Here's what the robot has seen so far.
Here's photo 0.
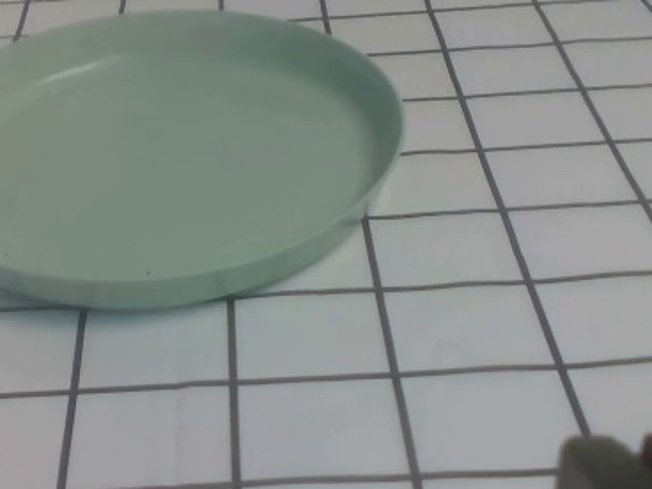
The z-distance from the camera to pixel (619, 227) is 38.4 cm.
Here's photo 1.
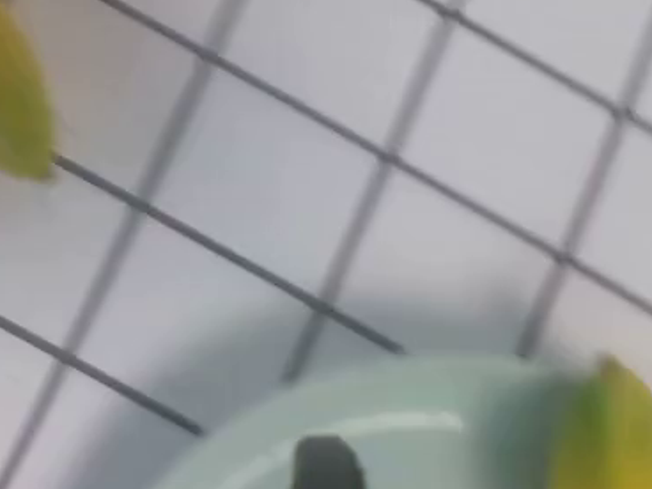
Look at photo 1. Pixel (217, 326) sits 24.9 cm from the camera.
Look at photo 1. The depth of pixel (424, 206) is 26.7 cm.
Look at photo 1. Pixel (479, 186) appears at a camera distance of 27.1 cm.
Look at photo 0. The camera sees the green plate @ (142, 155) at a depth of 41.4 cm.
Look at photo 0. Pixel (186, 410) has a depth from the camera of 30.8 cm.
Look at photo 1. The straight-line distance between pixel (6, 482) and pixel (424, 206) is 11.9 cm.
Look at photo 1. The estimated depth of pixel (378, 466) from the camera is 24.7 cm.
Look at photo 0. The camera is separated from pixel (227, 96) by 44.9 cm.
